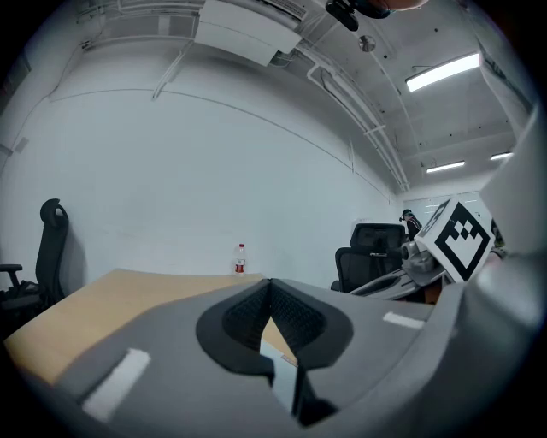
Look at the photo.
nearest pick (pixel (361, 161), pixel (253, 120)): pixel (253, 120)
shallower of pixel (230, 114) and pixel (351, 141): pixel (230, 114)
nearer of pixel (202, 262) and pixel (240, 149): pixel (202, 262)
